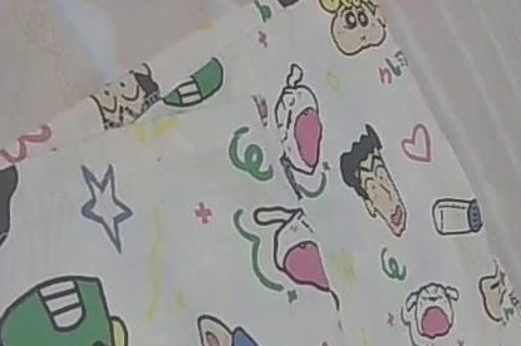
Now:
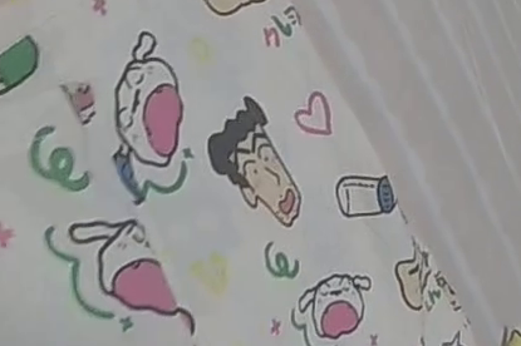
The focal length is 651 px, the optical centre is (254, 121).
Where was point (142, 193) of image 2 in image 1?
[298, 193]
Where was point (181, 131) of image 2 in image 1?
[321, 147]
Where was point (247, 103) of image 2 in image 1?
[367, 129]
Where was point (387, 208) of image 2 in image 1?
[474, 229]
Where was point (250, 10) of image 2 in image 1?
[368, 52]
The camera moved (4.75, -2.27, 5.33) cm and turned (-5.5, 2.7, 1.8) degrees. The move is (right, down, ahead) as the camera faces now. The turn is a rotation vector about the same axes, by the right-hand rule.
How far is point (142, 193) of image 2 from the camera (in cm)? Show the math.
Match in image 1: (298, 193)
Lens distortion: small
Without the rotation = (298, 193) rotated by (5.5, -2.7, -1.8) degrees = (268, 129)
Disparity in x = 268 - 142 = 126 px
Pixels from centre = 268 - 254 = 14 px
Depth = (focal length * move right - pixels from centre * move ahead) / disparity = (651 * 4.75 - 14 * 5.33) / 126 = (3092.25 - 74.62) / 126 = 3017.63 / 126 = 23.9 cm
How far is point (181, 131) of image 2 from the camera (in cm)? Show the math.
Match in image 1: (321, 147)
Lens distortion: small
Without the rotation = (321, 147) rotated by (5.5, -2.7, -1.8) degrees = (290, 83)
Disparity in x = 290 - 181 = 109 px
Pixels from centre = 290 - 254 = 36 px
Depth = (focal length * move right - pixels from centre * move ahead) / disparity = (651 * 4.75 - 36 * 5.33) / 109 = (3092.25 - 191.88) / 109 = 2900.37 / 109 = 26.6 cm
